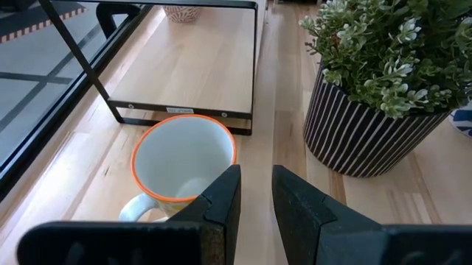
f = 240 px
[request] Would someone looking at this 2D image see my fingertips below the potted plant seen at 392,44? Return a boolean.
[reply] True.
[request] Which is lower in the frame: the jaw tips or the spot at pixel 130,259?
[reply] The spot at pixel 130,259.
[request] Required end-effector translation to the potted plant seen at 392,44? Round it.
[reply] Right by 11 cm, then up by 6 cm, then forward by 10 cm.
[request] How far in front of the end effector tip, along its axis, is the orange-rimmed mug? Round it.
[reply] 13 cm.
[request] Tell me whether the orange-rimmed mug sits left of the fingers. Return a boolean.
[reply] True
